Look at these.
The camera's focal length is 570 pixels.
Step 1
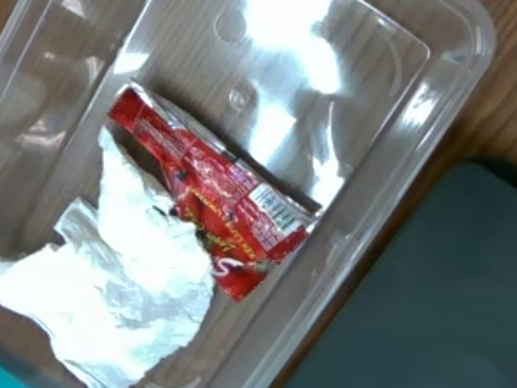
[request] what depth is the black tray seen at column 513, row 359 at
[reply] Roughly 33.2 cm.
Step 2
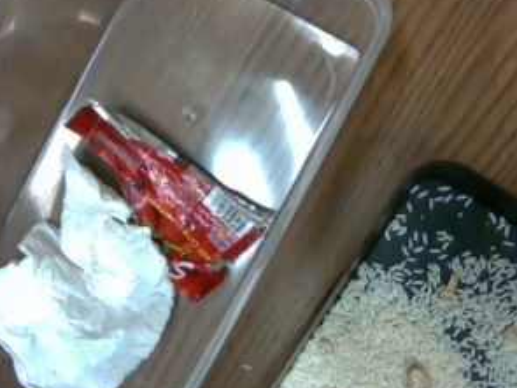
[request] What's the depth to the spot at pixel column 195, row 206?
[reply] Roughly 32.5 cm.
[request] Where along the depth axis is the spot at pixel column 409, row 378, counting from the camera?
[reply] Roughly 33.7 cm.
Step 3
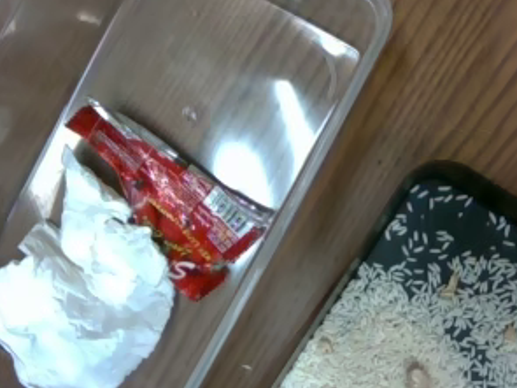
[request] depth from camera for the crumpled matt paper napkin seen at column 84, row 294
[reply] Roughly 35.1 cm.
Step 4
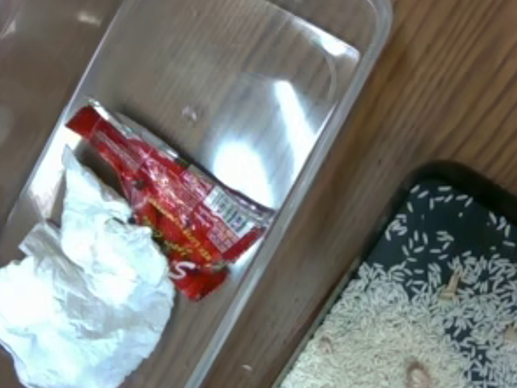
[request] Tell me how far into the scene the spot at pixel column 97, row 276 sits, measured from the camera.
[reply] Roughly 35.2 cm.
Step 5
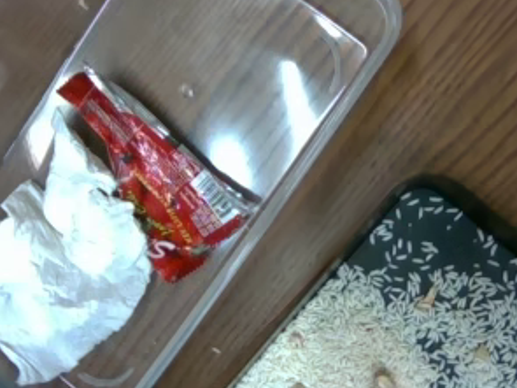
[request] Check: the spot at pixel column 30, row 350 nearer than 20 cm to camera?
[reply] No.
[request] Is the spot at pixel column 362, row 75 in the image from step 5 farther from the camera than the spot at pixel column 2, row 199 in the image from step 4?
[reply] No.
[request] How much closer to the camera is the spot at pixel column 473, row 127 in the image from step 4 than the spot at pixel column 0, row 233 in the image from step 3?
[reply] 5.9 cm.
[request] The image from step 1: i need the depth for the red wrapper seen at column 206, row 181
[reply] Roughly 31.1 cm.
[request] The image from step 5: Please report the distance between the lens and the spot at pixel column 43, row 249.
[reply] Roughly 34.6 cm.
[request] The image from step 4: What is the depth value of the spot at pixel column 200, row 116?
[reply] Roughly 36.3 cm.
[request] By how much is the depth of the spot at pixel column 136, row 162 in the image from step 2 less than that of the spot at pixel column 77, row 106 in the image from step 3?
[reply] 5.2 cm.
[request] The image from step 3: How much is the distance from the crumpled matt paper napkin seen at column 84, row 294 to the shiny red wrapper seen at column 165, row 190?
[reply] Roughly 8.1 cm.
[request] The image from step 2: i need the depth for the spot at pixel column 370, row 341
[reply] Roughly 34.0 cm.
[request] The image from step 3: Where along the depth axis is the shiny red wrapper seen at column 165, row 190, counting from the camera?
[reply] Roughly 34.3 cm.
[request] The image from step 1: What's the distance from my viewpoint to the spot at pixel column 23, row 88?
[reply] Roughly 33.5 cm.
